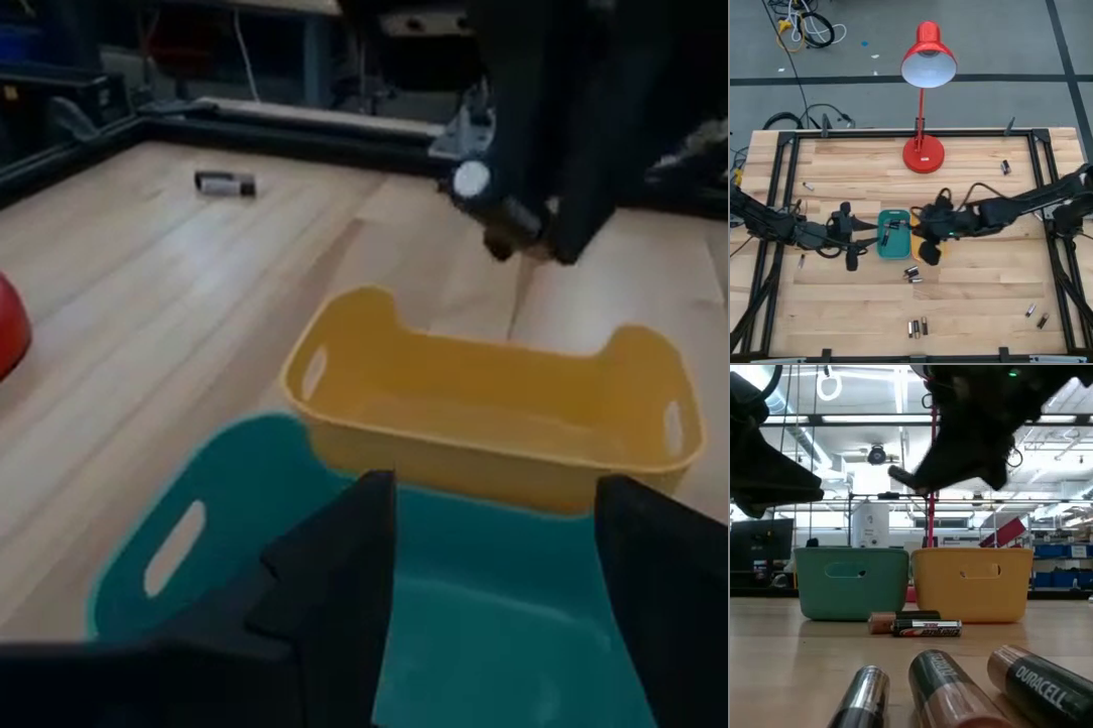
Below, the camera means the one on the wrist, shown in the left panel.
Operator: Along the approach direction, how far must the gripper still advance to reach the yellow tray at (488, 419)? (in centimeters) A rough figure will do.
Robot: About 20 cm along the axis.
